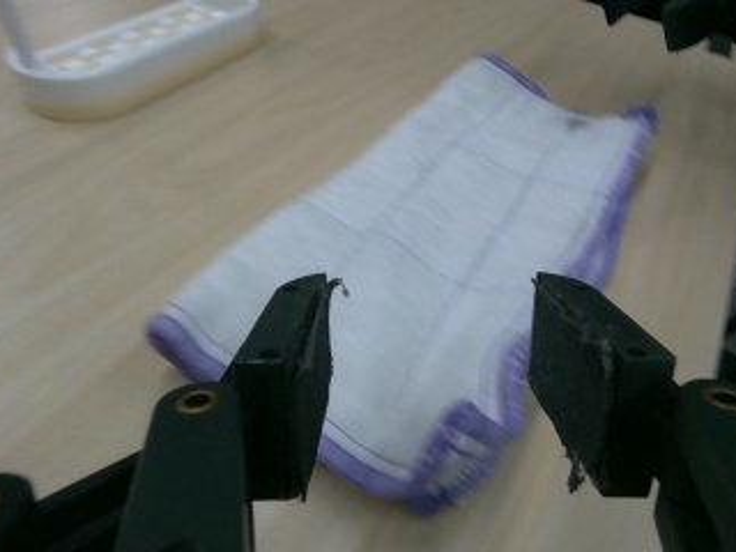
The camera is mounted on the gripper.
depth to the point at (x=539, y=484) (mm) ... 160
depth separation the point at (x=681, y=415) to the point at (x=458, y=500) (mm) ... 91
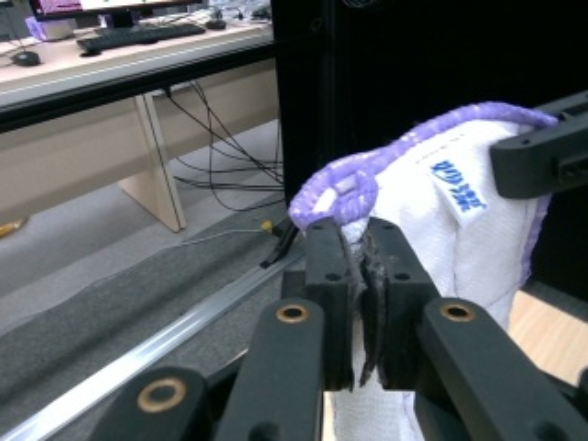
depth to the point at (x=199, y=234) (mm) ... 1710
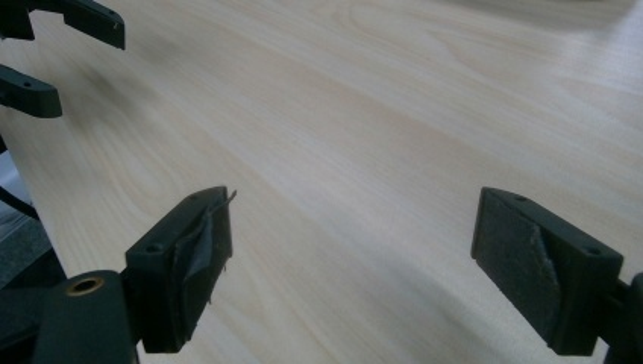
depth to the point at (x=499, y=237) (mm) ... 87
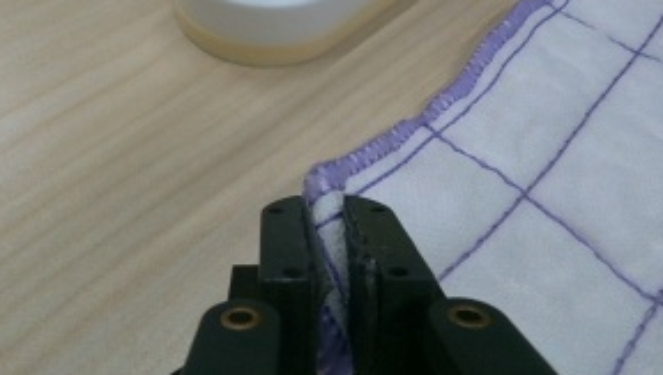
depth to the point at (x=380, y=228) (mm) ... 93
